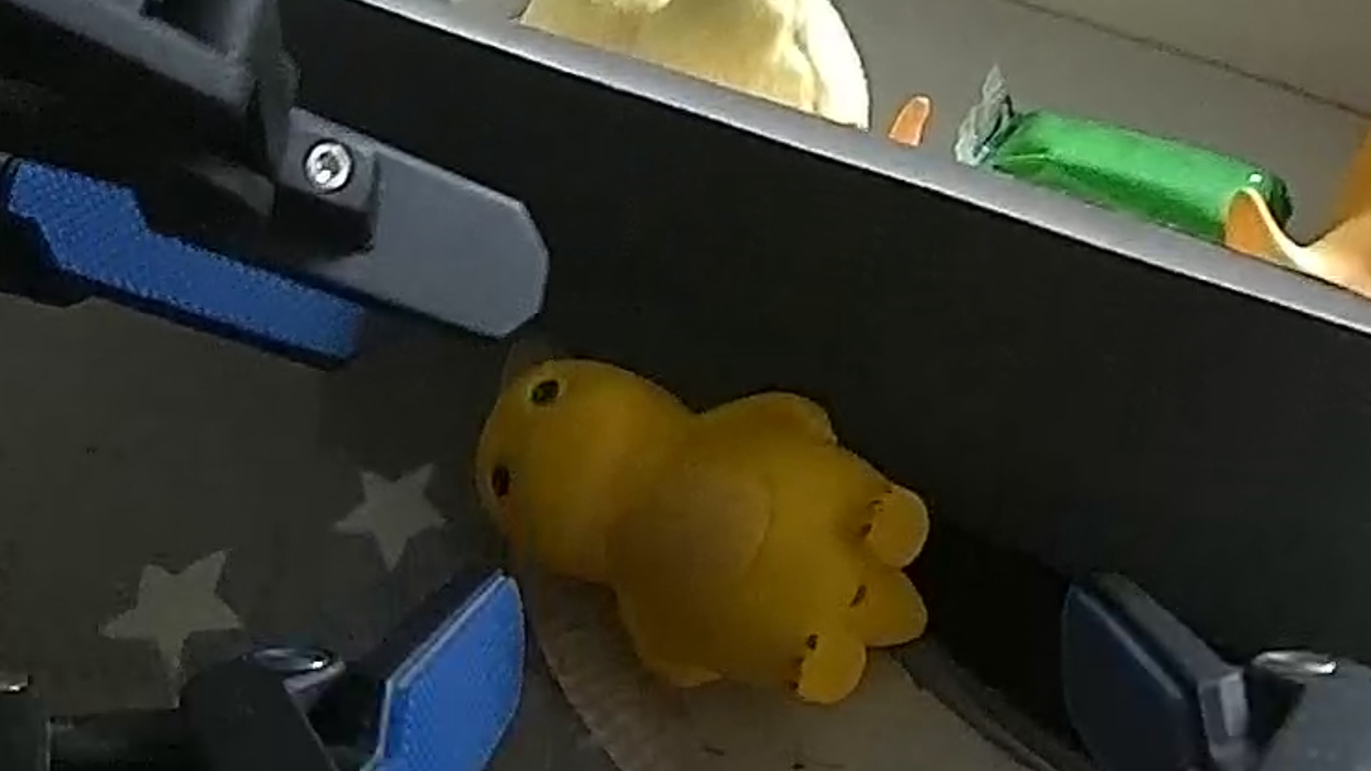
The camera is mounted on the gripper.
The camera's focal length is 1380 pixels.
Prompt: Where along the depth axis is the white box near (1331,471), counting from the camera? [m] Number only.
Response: 0.183

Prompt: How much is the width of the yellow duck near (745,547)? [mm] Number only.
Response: 42

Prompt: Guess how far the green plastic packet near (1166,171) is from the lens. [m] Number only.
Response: 0.264

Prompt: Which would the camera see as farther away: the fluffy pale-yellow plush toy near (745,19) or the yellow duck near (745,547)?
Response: fluffy pale-yellow plush toy

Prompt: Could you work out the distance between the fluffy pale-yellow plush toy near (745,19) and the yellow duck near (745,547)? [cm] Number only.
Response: 10.0

